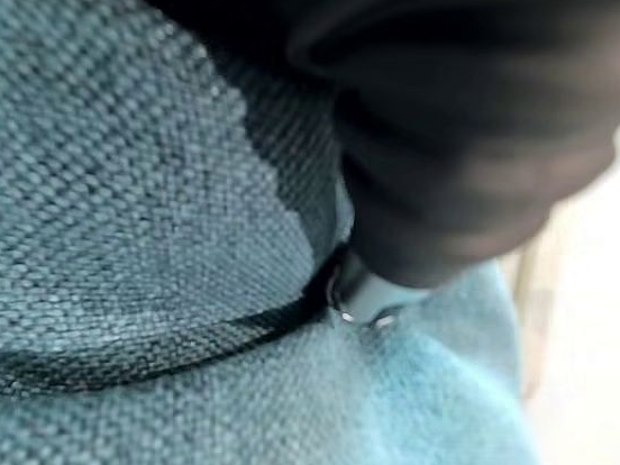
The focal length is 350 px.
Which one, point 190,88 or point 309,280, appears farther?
point 309,280

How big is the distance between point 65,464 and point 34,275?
35mm

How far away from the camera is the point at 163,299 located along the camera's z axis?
72 mm

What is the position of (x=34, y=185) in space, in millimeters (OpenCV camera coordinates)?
(-48, -8, 61)

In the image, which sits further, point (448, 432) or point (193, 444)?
point (448, 432)

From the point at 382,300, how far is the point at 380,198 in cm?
2.8

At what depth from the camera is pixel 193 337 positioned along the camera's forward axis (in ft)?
0.253

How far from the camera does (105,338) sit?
7.0cm

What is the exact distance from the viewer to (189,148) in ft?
0.218

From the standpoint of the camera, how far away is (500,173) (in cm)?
5.0

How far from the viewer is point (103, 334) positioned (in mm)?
70

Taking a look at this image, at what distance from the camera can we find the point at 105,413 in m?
0.065

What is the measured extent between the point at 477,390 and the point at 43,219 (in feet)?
0.403

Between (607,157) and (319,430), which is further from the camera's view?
(319,430)

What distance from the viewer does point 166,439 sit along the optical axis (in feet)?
0.218

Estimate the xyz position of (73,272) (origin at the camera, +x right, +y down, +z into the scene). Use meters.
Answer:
(-0.046, 0.008, 0.067)
